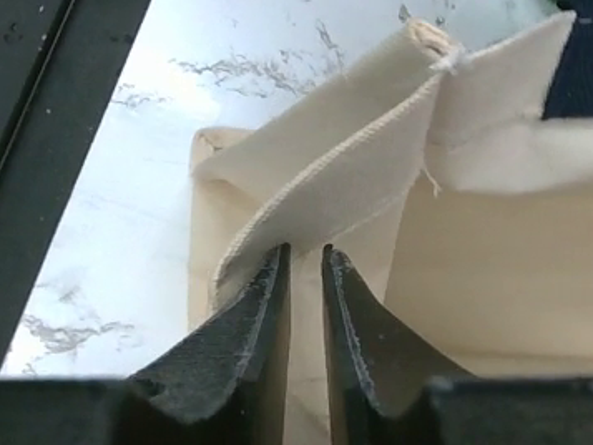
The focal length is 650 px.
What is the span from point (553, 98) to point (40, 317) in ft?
0.869

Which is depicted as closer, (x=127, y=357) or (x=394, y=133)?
(x=394, y=133)

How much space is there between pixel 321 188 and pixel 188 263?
0.714 ft

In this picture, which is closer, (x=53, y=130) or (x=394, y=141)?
(x=394, y=141)

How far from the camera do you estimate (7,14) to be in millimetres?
324

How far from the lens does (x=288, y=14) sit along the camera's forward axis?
369 mm

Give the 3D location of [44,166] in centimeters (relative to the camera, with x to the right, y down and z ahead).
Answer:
(-12.8, -2.8, 33.1)

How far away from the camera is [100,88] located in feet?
1.117

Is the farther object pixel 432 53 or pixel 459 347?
pixel 459 347

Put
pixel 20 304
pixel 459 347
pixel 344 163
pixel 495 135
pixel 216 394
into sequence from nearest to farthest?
1. pixel 216 394
2. pixel 344 163
3. pixel 495 135
4. pixel 20 304
5. pixel 459 347

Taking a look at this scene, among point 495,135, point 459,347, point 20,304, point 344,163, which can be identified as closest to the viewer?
point 344,163

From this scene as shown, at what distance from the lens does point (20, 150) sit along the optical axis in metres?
0.329

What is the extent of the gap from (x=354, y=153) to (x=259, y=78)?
0.234 m

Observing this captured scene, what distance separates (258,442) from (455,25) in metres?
0.364

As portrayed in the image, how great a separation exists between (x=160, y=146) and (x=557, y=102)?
0.230 metres

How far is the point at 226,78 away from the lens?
35.8 centimetres

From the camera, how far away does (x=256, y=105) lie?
362 millimetres

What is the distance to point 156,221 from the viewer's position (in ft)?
1.131

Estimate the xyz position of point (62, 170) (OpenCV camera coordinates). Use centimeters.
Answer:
(-12.0, -2.7, 33.4)

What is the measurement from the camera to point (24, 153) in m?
0.329

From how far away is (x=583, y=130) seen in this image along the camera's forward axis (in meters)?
0.169

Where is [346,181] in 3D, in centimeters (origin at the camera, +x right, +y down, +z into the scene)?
(1.1, -0.9, 14.5)

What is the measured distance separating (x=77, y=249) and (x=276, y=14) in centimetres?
17.0
